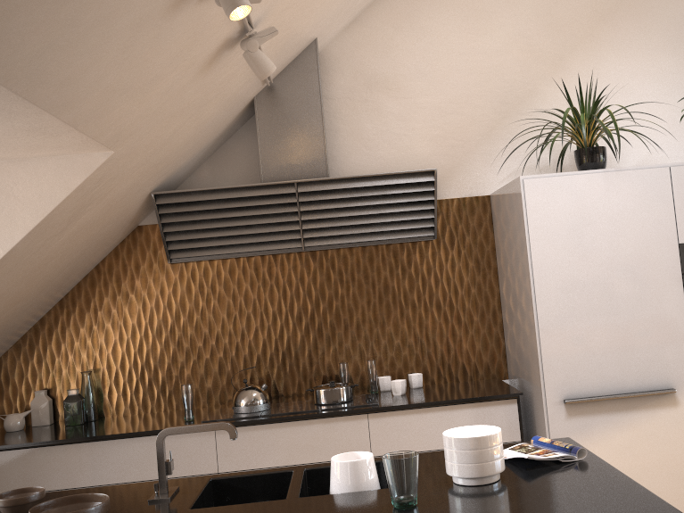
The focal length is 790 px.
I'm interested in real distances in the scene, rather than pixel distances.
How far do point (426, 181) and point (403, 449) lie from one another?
5.09ft

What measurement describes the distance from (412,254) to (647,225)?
1352 millimetres

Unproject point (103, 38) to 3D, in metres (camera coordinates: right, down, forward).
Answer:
(-0.74, -0.68, 2.49)

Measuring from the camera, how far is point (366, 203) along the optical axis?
436 cm

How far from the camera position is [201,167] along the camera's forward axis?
462cm

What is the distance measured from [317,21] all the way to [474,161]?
124cm

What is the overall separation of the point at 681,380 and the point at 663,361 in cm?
13

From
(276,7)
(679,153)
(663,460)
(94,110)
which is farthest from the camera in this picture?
(679,153)

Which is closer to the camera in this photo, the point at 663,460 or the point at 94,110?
the point at 94,110

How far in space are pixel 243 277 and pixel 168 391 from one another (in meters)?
0.77

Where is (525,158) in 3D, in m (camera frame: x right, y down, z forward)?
(1.09, -0.58, 4.62)

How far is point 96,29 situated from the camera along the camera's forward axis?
2.41 meters

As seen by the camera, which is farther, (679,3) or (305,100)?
(679,3)

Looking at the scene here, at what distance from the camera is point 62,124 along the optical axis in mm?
2784

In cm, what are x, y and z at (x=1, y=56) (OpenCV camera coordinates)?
(-90, -53, 213)

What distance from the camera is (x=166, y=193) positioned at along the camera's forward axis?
4.25 m

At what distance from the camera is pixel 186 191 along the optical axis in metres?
4.25

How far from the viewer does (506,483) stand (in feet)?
7.71

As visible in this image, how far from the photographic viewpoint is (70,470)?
3.96 metres

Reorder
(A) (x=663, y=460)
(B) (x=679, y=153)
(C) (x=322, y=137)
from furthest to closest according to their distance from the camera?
(B) (x=679, y=153) → (C) (x=322, y=137) → (A) (x=663, y=460)

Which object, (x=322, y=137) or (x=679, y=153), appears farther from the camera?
(x=679, y=153)

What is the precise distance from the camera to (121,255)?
15.1ft

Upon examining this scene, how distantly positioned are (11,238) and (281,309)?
1652 mm
